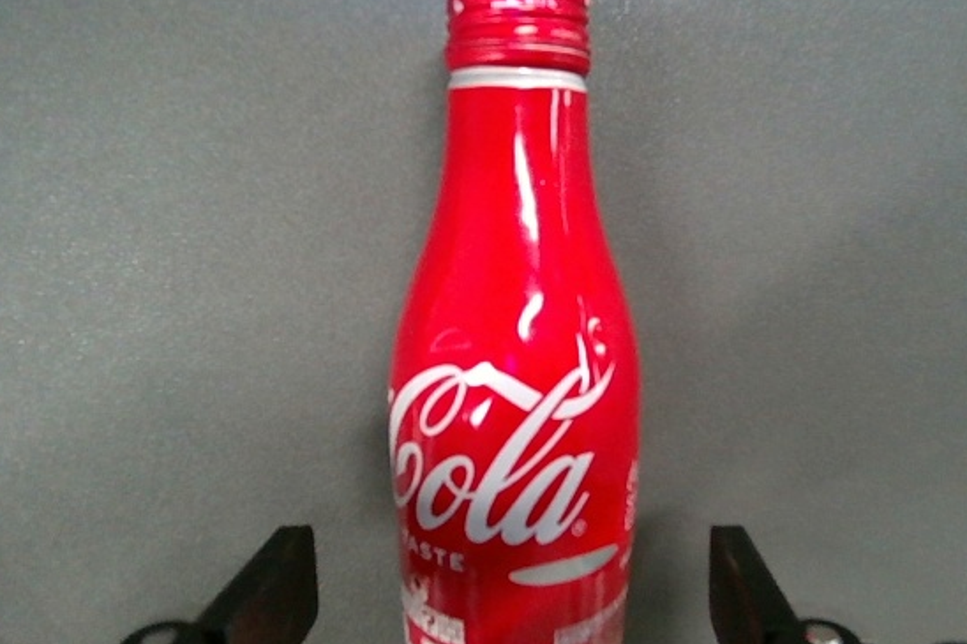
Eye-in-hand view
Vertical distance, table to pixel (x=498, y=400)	4.9 cm
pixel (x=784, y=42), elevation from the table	0.0 cm
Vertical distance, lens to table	16.2 cm
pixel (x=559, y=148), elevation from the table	3.6 cm
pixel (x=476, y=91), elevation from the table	3.4 cm
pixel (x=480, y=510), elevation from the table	5.0 cm
